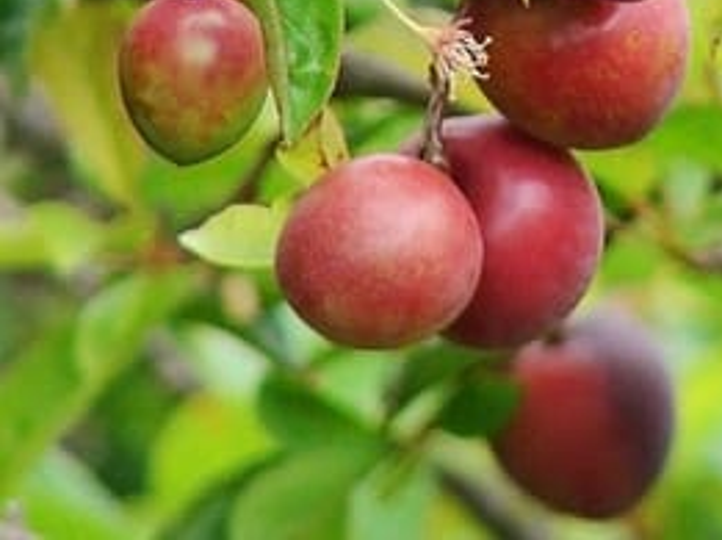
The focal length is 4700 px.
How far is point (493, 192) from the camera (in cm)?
65.9
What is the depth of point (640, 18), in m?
0.653
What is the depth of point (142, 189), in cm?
89.8
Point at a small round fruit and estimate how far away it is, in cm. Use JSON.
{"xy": [521, 231], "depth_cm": 65.7}
